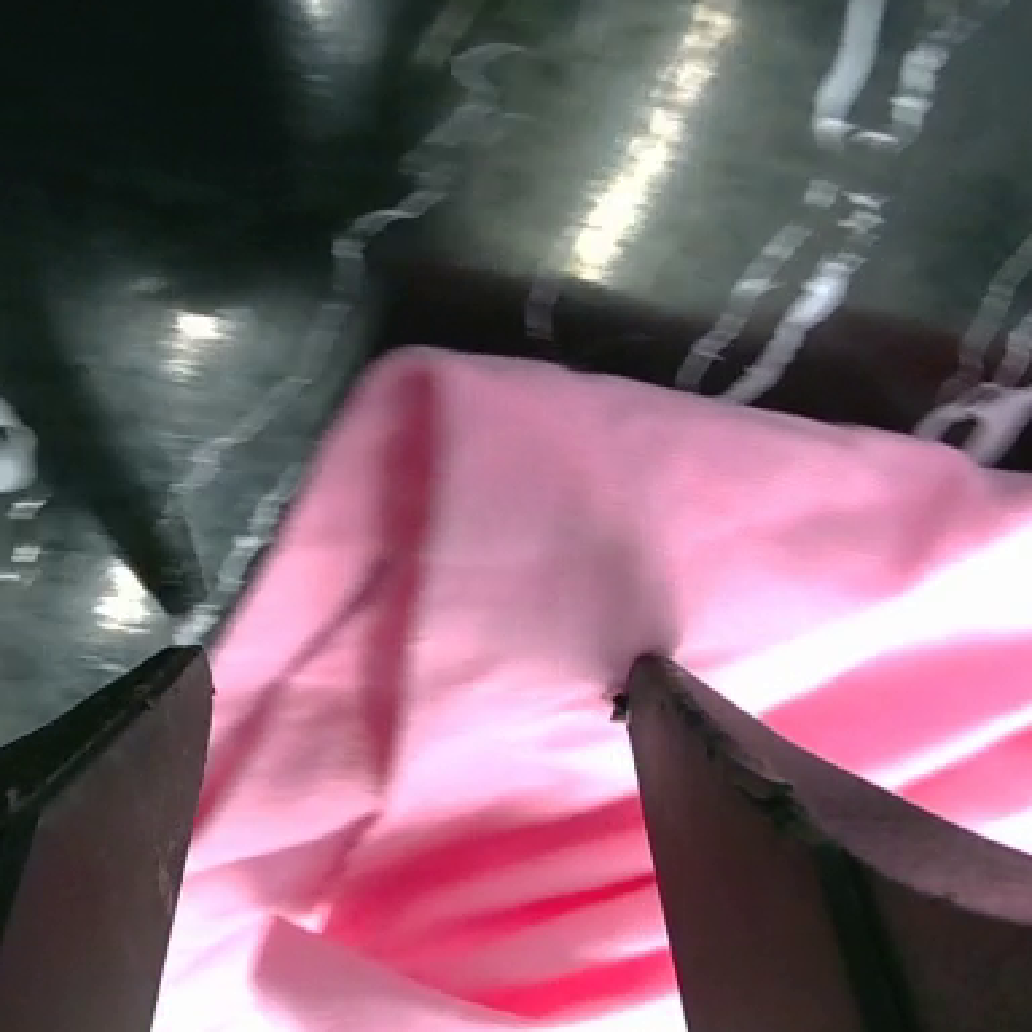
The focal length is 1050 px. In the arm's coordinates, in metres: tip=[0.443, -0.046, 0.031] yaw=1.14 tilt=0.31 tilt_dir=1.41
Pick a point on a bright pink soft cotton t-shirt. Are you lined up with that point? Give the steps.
Bright pink soft cotton t-shirt: at (420, 907)
Going straight down, the gripper lands at: (415, 649)
Gap right in the image ~ -0.002 m
Gap up in the image ~ -0.068 m
Image right, in the arm's axes = (cos(yaw), sin(yaw)) = (cos(1.14), sin(1.14)) = (0.418, 0.909)
Image up, in the arm's axes = (-sin(yaw), cos(yaw)) = (-0.909, 0.418)
Move = gap right * image right + gap up * image up = -0.002 * (0.418, 0.909) + (-0.068) * (-0.909, 0.418) = (0.061, -0.030) m
New position = tip + move = (0.443, -0.046) + (0.061, -0.030) = (0.504, -0.076) m
Length of the move = sqrt(0.061**2 + (-0.030)**2) = 0.068 m
Lined up (within 0.02 m)? 0.068 >= 0.02, so no
